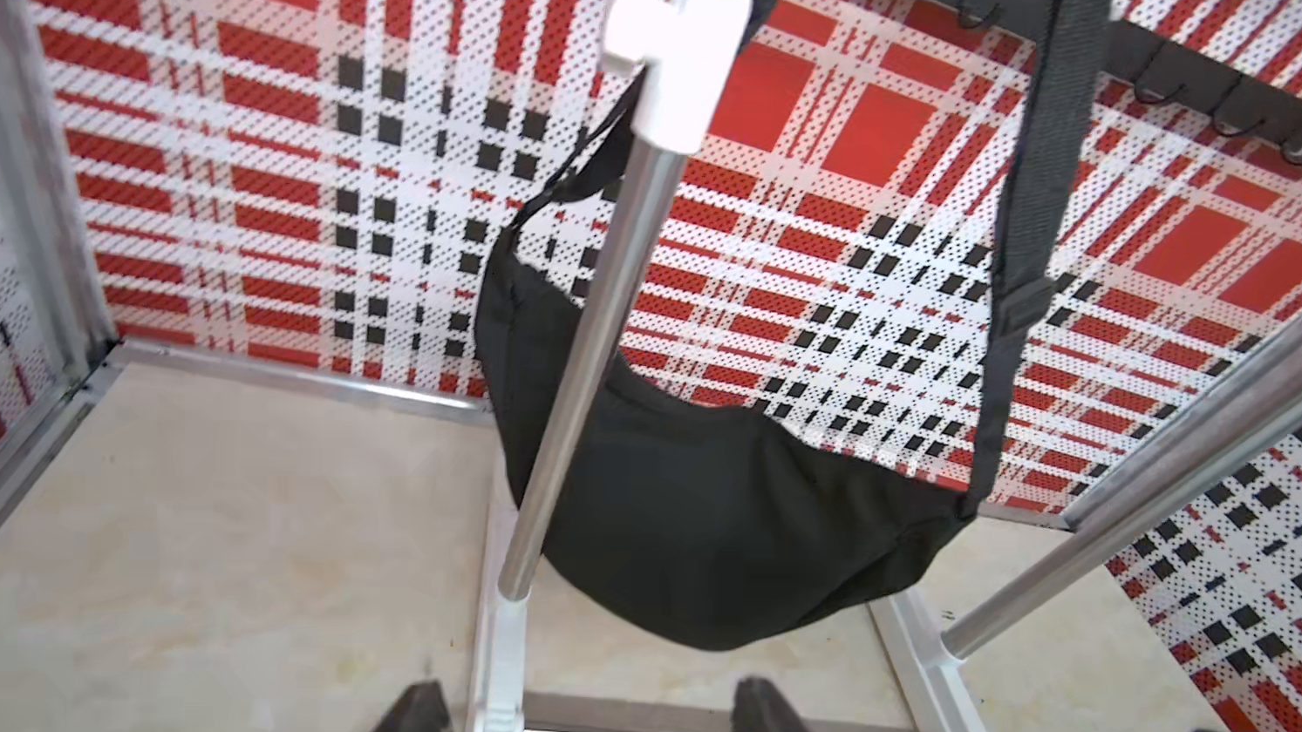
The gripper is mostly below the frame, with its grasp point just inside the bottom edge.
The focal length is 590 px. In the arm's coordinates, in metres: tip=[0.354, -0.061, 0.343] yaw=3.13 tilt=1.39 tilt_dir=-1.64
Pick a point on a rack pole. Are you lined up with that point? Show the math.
Rack pole: pixel (580, 370)
Spot straight below the gripper: below the image
Gap right in the image ≈ 0.020 m
Gap up in the image ≈ 0.187 m
Image right, in the arm's axes = (cos(yaw), sin(yaw)) = (cos(3.13), sin(3.13)) = (-1.000, 0.012)
Image up, in the arm's axes = (-sin(yaw), cos(yaw)) = (-0.012, -1.000)
Move = gap right · image right + gap up · image up = 0.020 · (-1.000, 0.012) + 0.187 · (-0.012, -1.000) = (-0.022, -0.187) m
Goal = tip + move = (0.354, -0.061) + (-0.022, -0.187) = (0.332, -0.248) m
Length of the move = √((-0.022)² + (-0.187)²) = 0.188 m
Lined up (within 0.02 m)? 0.188 ≥ 0.02, so no
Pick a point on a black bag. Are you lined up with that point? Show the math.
Black bag: pixel (716, 495)
Spot straight below the gripper: below the image
Gap right in the image ≈ 0.131 m
Gap up in the image ≈ 0.207 m
Image right, in the arm's axes = (cos(yaw), sin(yaw)) = (cos(3.13), sin(3.13)) = (-1.000, 0.012)
Image up, in the arm's axes = (-sin(yaw), cos(yaw)) = (-0.012, -1.000)
Move = gap right · image right + gap up · image up = 0.131 · (-1.000, 0.012) + 0.207 · (-0.012, -1.000) = (-0.133, -0.205) m
Goal = tip + move = (0.354, -0.061) + (-0.133, -0.205) = (0.221, -0.266) m
Length of the move = √((-0.133)² + (-0.205)²) = 0.244 m
Lined up (within 0.02 m)? 0.244 ≥ 0.02, so no
